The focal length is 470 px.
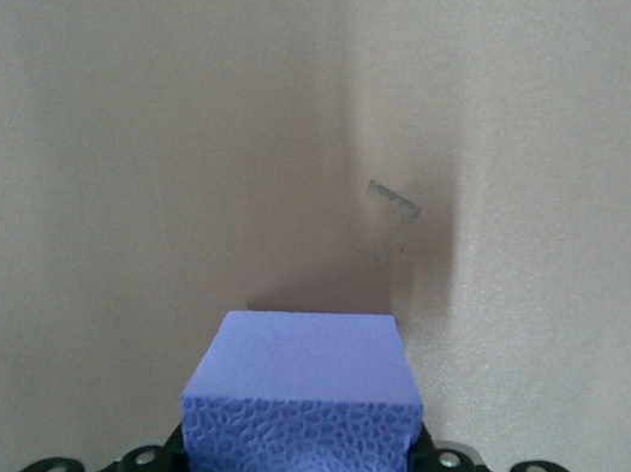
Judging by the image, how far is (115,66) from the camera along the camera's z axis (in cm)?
15.8

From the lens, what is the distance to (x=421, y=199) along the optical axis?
0.155 m

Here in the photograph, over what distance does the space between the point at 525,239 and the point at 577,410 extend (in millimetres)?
70

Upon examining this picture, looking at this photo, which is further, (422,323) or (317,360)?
(422,323)

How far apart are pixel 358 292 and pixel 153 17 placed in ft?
0.370

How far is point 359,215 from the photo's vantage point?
159mm

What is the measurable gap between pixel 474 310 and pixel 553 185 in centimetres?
5.0

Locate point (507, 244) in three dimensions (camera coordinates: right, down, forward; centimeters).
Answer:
(6.5, 0.3, 15.5)

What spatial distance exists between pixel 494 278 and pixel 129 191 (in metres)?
0.131

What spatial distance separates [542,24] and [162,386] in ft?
0.601

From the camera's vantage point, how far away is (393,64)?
0.147m

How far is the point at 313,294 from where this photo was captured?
0.551ft

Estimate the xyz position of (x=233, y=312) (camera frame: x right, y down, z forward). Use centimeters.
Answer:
(-2.8, 2.7, 16.0)

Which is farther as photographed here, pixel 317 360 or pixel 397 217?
pixel 397 217

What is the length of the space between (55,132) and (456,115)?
0.136 m

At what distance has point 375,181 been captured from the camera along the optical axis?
0.512ft

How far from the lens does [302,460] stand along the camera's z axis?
0.113 metres

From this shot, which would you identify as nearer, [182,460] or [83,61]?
[182,460]

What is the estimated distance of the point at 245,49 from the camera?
5.97 inches

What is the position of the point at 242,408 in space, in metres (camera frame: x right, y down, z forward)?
(-0.017, 0.041, 0.110)

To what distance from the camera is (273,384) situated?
0.380 feet
